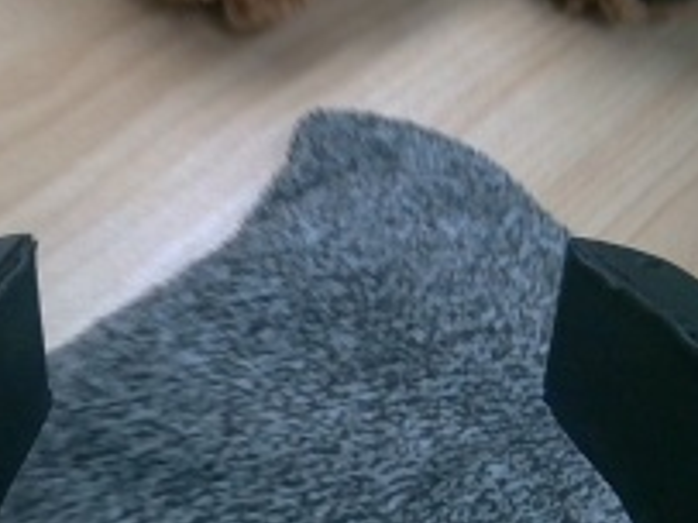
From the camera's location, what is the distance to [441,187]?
0.547 feet

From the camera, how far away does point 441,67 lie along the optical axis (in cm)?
20.6

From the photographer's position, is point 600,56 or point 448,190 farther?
point 600,56

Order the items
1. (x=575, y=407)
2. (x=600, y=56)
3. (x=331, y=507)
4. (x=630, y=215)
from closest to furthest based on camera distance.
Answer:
(x=575, y=407)
(x=331, y=507)
(x=630, y=215)
(x=600, y=56)

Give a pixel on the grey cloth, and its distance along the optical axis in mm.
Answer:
(331,469), 124 mm

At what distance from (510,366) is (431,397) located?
0.062ft

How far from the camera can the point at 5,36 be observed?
0.562 ft

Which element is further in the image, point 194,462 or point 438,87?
point 438,87

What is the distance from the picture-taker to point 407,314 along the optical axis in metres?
0.145

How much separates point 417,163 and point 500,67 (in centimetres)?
6.0

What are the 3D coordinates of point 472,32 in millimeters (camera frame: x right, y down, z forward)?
(33, -63, 217)

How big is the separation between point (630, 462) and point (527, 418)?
0.055 metres

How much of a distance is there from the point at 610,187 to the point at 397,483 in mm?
110

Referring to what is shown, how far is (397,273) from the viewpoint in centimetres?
14.9

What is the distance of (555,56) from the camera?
0.221 metres

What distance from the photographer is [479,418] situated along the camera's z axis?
0.459 feet

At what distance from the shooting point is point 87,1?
18.4cm

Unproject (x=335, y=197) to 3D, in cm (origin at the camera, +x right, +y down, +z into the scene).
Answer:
(-0.3, -1.3, 15.5)
